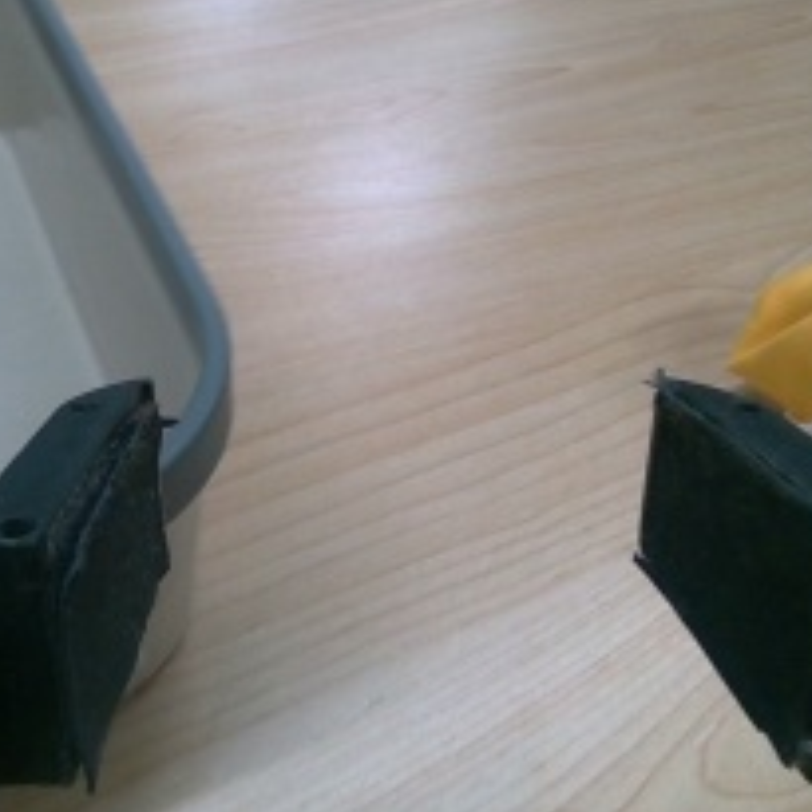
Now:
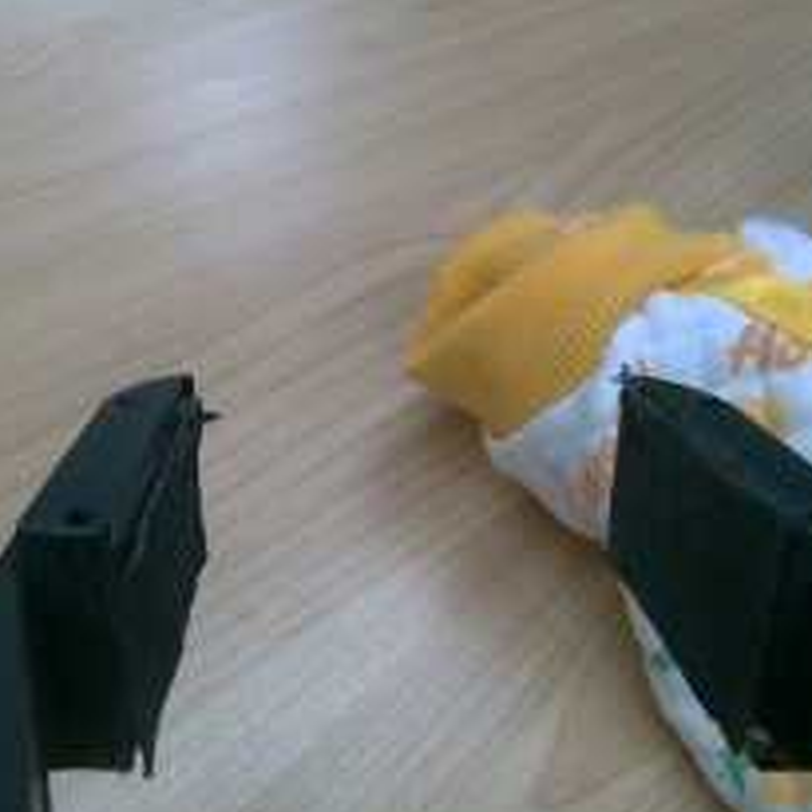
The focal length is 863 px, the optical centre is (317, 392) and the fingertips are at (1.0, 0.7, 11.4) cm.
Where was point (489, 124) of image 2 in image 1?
[756, 206]
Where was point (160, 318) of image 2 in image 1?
[499, 316]
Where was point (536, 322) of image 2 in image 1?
out of view
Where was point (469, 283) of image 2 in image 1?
[792, 305]
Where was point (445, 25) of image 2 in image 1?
[713, 125]
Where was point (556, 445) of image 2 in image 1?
out of view
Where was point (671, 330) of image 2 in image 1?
out of view
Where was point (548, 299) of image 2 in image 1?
out of view
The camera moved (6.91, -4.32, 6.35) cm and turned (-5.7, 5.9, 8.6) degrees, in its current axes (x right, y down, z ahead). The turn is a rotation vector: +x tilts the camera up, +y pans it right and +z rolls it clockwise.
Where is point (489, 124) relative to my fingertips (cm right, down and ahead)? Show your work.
Same point in image 1: (756, 206)
Lens distortion: small
Corrected for the turn = (756, 206) rotated by (5.7, -5.9, -8.6) degrees = (623, 68)
Parallax in x = 623 - 489 = 134 px
Pixels from centre = 623 - 317 = 306 px
Depth = (focal length · move right - pixels from centre · move ahead) / parallax = (863 · 6.91 - 306 · 6.35) / 134 = (5963.33 - 1943.1) / 134 = 4020.23 / 134 = 30.0 cm
Right of the camera = (x - centre x) · depth / focal length = (489 - 317) · 30.0 / 863 = 6.0 cm
Down from the camera = (y - centre y) · depth / focal length = (124 - 392) · 30.0 / 863 = -9.3 cm
Offset = (right, down, depth) - fingertips = (6.0, -9.3, 30.0) - (1.0, 0.7, 11.4) = (5.0, -10.0, 18.6) cm
Between the fingers? no
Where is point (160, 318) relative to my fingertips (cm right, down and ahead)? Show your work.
Same point in image 1: (499, 316)
Lens distortion: small
Corrected for the turn = (499, 316) rotated by (5.7, -5.9, -8.6) degrees = (390, 211)
Parallax in x = 390 - 160 = 230 px
Pixels from centre = 390 - 317 = 73 px
Depth = (focal length · move right - pixels from centre · move ahead) / parallax = (863 · 6.91 - 73 · 6.35) / 230 = (5963.33 - 463.55) / 230 = 5499.78 / 230 = 23.9 cm
Right of the camera = (x - centre x) · depth / focal length = (160 - 317) · 23.9 / 863 = -4.3 cm
Down from the camera = (y - centre y) · depth / focal length = (318 - 392) · 23.9 / 863 = -2.0 cm
Offset = (right, down, depth) - fingertips = (-4.3, -2.0, 23.9) - (1.0, 0.7, 11.4) = (-5.3, -2.7, 12.5) cm
Between the fingers? no
